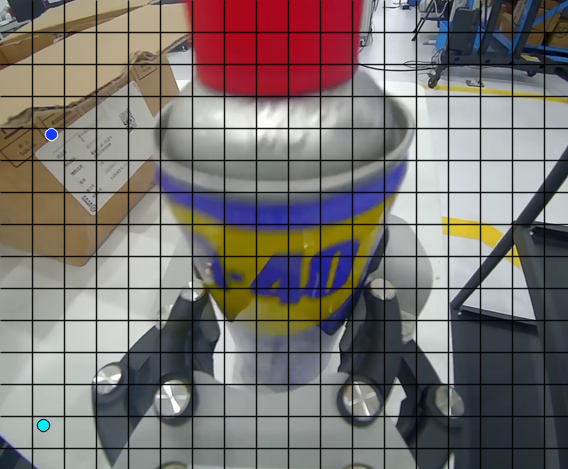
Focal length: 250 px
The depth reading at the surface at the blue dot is 18.1 cm.
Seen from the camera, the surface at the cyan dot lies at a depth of 15.3 cm.
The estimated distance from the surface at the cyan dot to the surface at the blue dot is 21.5 cm.
